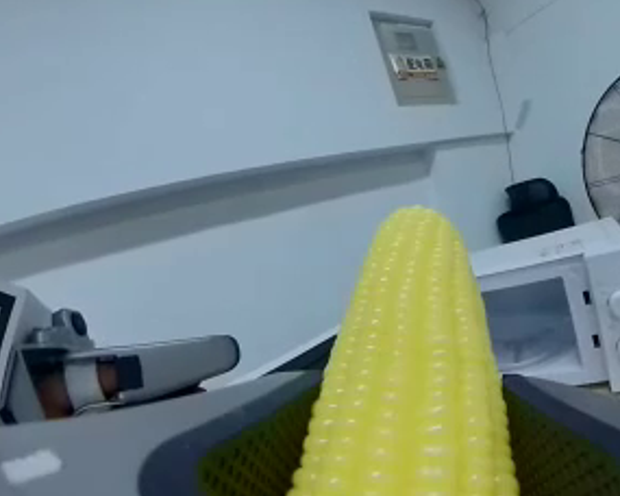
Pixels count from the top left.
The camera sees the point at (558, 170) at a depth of 1.507 m.
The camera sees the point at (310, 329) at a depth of 1.367 m.
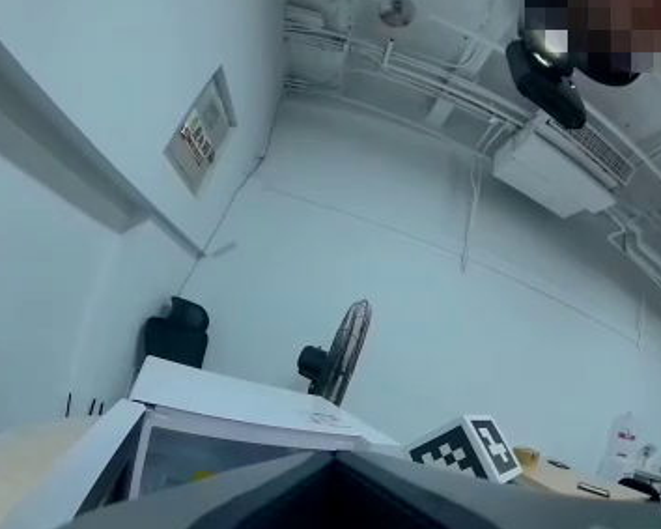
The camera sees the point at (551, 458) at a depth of 1.734 m.
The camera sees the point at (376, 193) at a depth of 2.170 m.
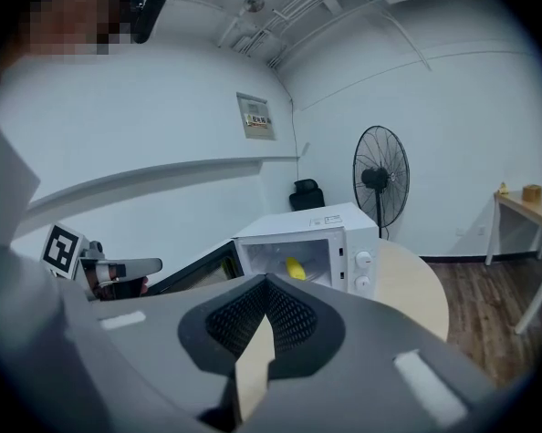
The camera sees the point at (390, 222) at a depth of 0.949 m.
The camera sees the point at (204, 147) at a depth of 0.961 m.
